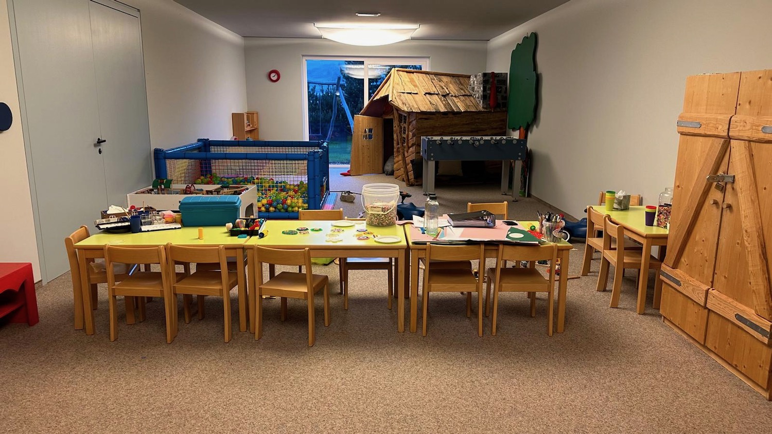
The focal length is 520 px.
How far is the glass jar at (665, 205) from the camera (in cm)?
398.2
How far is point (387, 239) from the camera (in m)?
3.467
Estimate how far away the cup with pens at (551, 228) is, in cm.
342.2
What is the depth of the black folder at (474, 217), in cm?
382.6
